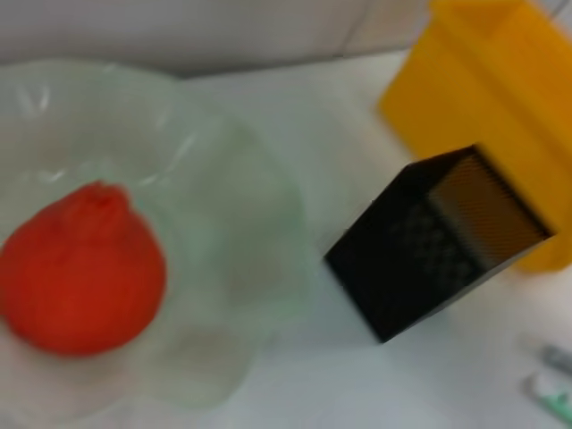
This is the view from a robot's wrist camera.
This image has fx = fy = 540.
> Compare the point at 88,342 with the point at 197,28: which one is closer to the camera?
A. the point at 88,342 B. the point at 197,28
A
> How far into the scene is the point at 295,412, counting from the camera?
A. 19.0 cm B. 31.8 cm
B
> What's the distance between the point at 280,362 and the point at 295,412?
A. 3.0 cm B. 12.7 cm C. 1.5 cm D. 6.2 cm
A
